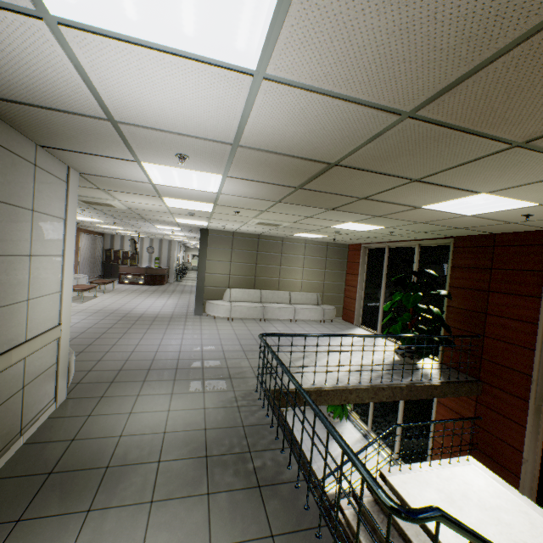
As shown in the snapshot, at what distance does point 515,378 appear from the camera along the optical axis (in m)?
5.41

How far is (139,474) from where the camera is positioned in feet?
9.02

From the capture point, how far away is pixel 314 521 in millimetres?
2406

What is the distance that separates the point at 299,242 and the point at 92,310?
26.5ft

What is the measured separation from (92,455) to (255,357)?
3.73 metres

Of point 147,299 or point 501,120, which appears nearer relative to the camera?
point 501,120

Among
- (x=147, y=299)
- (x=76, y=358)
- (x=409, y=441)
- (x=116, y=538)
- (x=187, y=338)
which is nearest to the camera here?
(x=116, y=538)

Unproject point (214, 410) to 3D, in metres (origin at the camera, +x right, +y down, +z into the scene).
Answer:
(-0.85, 2.05, 4.02)

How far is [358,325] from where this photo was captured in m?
10.7

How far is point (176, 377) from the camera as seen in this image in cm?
499

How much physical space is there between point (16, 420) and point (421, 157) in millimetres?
4862

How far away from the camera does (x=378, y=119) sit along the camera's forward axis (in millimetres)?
1854

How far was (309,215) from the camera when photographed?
5742 millimetres

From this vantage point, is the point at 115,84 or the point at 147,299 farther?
the point at 147,299

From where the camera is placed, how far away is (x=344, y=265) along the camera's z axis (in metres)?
11.8

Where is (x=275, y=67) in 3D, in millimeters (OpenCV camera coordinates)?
(20, -1086, 1444)

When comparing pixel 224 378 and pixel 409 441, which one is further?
pixel 409 441

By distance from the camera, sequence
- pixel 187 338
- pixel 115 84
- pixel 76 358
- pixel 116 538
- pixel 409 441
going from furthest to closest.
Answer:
pixel 409 441 > pixel 187 338 > pixel 76 358 > pixel 116 538 > pixel 115 84

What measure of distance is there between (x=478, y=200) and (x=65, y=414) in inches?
243

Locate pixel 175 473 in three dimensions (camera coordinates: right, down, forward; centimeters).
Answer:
(-100, 208, 281)

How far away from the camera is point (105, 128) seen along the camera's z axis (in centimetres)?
236

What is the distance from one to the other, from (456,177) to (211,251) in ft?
28.1

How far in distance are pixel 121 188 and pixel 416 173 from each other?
4487 millimetres
